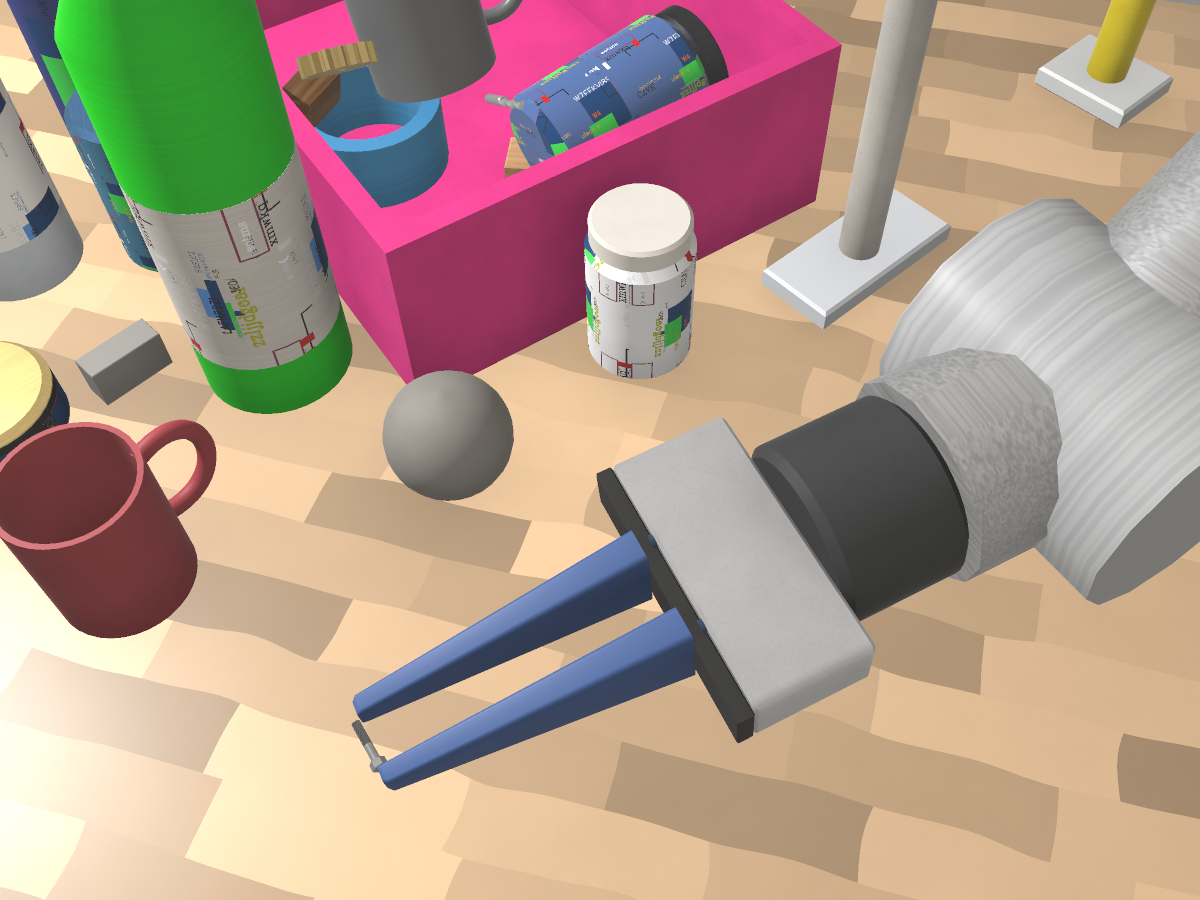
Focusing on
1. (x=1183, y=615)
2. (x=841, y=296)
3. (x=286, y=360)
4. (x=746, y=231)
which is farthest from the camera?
(x=746, y=231)

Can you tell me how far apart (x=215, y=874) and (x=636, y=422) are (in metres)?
0.320

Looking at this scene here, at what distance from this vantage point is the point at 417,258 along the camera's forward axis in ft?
2.004

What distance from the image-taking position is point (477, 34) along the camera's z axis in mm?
742

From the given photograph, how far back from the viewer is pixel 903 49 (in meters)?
0.611

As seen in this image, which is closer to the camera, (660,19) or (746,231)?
(660,19)

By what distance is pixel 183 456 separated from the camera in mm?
672

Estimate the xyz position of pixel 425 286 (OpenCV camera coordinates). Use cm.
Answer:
(-9.3, -8.7, 62.9)

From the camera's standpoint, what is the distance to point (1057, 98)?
2.772 feet

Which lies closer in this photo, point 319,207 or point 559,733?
point 559,733

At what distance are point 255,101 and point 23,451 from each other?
0.202 metres

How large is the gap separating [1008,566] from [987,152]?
13.07 inches

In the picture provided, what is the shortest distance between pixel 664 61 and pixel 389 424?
27.9cm

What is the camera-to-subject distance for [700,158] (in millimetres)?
687

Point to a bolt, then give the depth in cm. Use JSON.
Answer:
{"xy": [368, 746], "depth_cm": 36.7}

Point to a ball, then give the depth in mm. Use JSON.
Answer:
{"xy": [448, 435], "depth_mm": 599}

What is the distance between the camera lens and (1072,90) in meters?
0.832

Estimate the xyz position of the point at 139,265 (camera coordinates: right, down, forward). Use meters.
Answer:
(-0.295, -0.118, 0.757)

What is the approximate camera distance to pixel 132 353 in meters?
0.686
